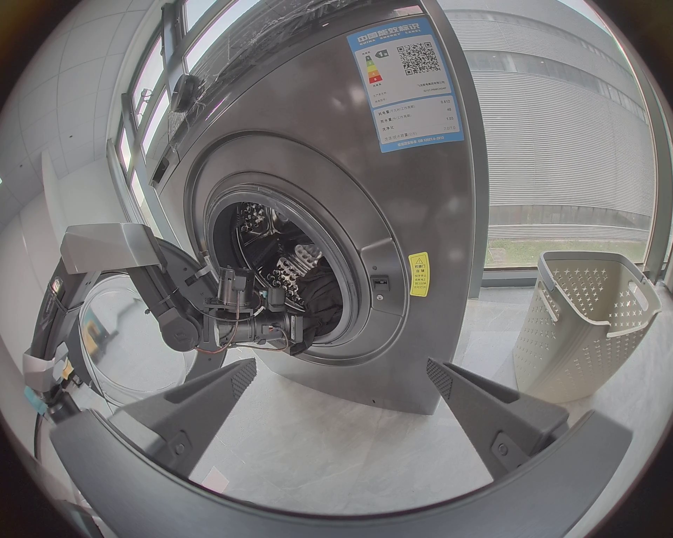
(1) Relative to the camera, is point 337,127 farther off than point 303,418? Return a boolean.
Solution: False
(2) Please give distance of point 377,166 from point 411,131. No need to be exact.
Solution: 40 mm.
(3) Please report the distance between the lens and point 425,245. No need to be exact.
Solution: 159 mm.
